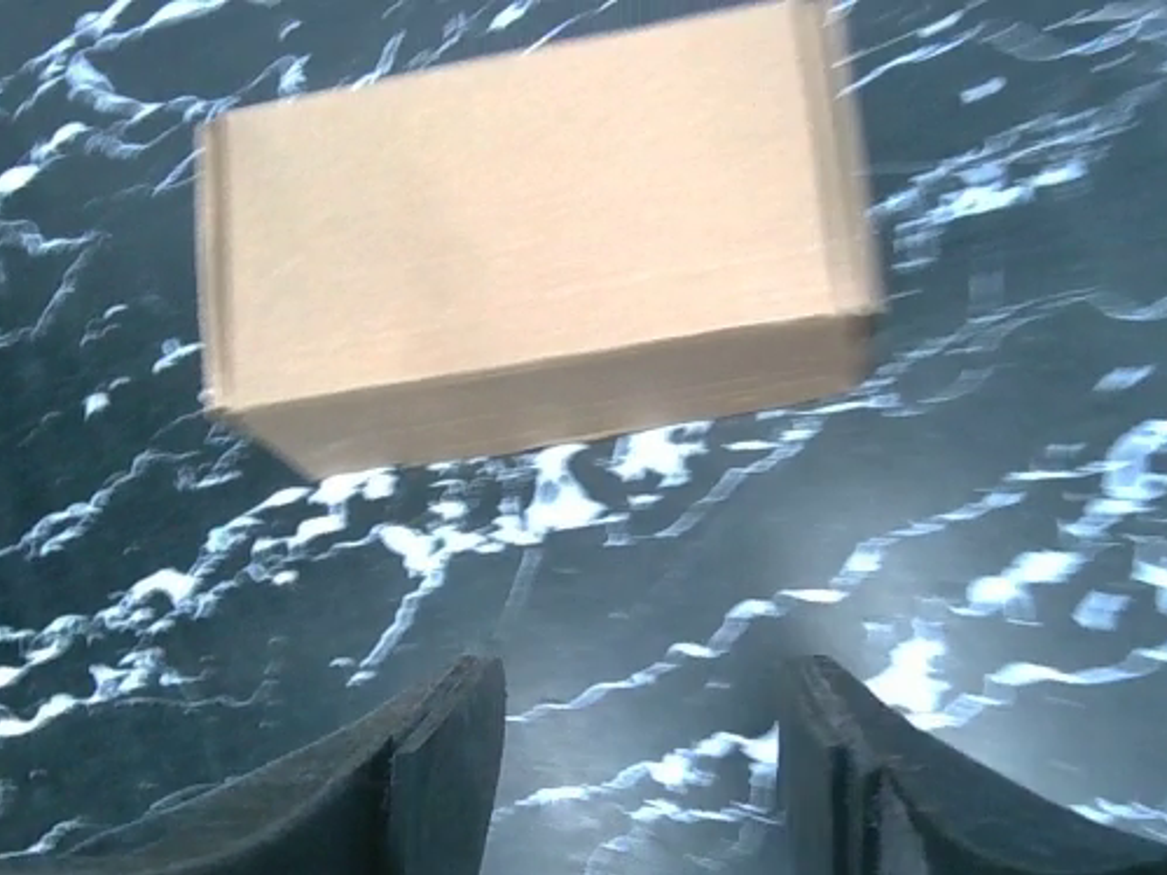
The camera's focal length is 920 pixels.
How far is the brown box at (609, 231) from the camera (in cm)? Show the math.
Real size ≈ 18.7 cm
Edges: (201, 303), (864, 187)
Size in pixels = √((864 - 201)² + (303 - 187)²) = 673 px
Depth = focal length · real size / size in pixels = 920 · 18.7 / 673 = 25.6 cm
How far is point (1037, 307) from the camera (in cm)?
27.7
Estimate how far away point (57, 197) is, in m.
0.34
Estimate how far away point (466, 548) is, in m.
0.29
